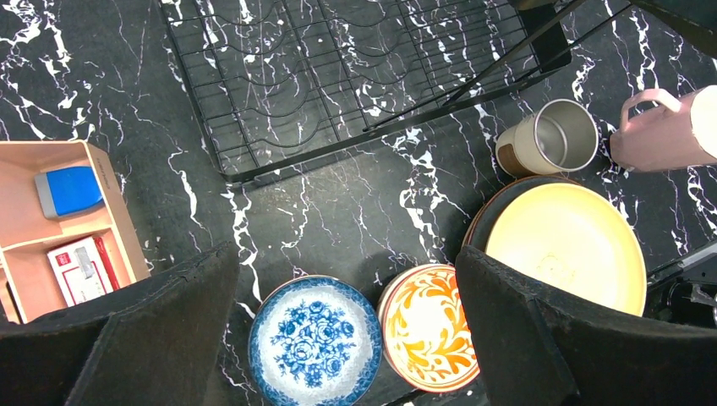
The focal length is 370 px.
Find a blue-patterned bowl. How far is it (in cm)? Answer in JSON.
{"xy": [314, 336], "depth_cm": 36.6}
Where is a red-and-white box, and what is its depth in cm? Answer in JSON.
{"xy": [83, 275], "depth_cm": 31.7}
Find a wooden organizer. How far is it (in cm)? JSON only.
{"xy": [30, 233], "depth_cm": 30.4}
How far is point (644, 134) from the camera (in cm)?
42.8
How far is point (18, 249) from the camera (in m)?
0.275
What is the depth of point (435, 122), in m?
0.442
